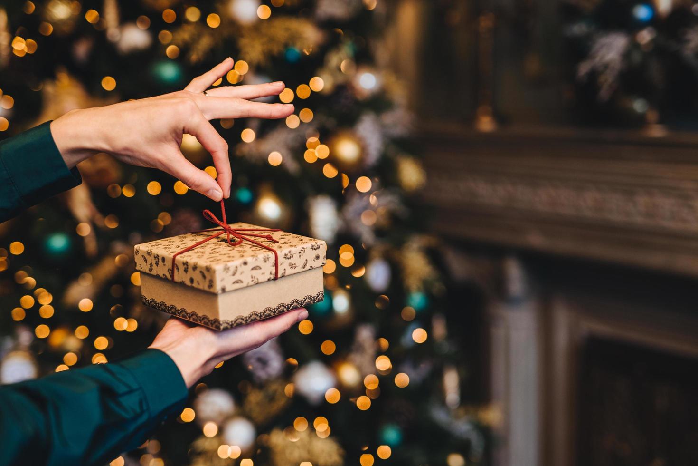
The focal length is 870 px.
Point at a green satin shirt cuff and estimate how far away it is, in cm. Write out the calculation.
Position in the image: (157, 381)
Edge pixels: (139, 354), (178, 413)
Size in the image = √((178 - 139)² + (413 - 354)²) = 71 px
Real size ≈ 4.8 cm
Depth = focal length · real size / size in the image = 870 · 4.8 / 71 = 58.8 cm
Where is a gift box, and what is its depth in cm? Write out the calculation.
Position in the image: (230, 274)
Edge pixels: (141, 276), (321, 269)
Size in the image = √((321 - 141)² + (276 - 269)²) = 180 px
Real size ≈ 14.4 cm
Depth = focal length · real size / size in the image = 870 · 14.4 / 180 = 69.6 cm
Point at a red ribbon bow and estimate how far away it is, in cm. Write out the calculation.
Position in the image: (233, 234)
Edge pixels: (191, 231), (278, 241)
Size in the image = √((278 - 191)² + (241 - 231)²) = 88 px
Real size ≈ 7.2 cm
Depth = focal length · real size / size in the image = 870 · 7.2 / 88 = 71.2 cm
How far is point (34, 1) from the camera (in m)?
1.019
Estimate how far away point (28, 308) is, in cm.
106.6
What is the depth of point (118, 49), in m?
1.049
